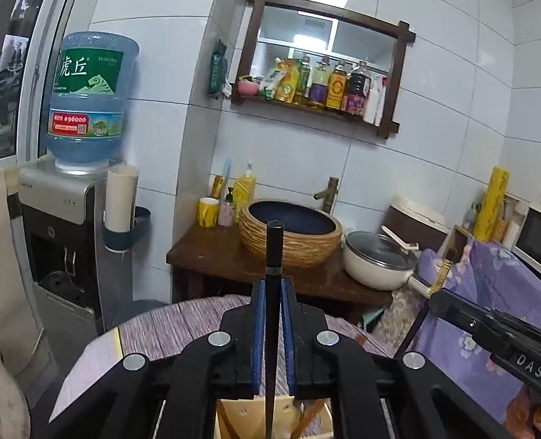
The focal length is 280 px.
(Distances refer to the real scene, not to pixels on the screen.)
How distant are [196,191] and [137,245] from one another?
1.048 feet

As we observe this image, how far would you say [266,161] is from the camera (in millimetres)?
1211

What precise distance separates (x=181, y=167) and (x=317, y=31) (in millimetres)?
832

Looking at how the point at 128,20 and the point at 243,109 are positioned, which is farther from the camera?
the point at 243,109

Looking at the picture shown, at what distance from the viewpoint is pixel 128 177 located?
0.645 m

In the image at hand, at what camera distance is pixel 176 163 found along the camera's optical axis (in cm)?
83.4

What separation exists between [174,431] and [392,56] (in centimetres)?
137.3

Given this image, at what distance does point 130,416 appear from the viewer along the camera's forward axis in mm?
47

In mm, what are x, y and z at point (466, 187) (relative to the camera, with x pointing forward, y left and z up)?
(1175, -1018, 163)

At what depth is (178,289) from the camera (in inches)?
40.52

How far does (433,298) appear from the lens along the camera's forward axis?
0.551 ft

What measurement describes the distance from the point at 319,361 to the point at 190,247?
92.3 centimetres

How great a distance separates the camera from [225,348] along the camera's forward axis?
0.074m

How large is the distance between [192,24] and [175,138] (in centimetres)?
37.8

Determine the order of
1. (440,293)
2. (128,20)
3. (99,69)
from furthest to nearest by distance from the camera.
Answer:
1. (128,20)
2. (99,69)
3. (440,293)

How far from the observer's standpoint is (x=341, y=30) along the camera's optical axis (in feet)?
3.249

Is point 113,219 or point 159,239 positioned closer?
point 113,219

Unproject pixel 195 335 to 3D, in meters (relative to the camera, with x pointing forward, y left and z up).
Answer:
(0.559, 0.167, -0.256)

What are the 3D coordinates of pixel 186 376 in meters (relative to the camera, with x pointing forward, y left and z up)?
(0.062, 0.022, -0.041)

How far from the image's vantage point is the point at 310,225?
1.124 meters

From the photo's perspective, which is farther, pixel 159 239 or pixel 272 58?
pixel 272 58

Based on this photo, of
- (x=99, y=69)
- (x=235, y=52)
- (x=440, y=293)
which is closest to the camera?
(x=440, y=293)

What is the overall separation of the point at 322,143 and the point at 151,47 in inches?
31.47
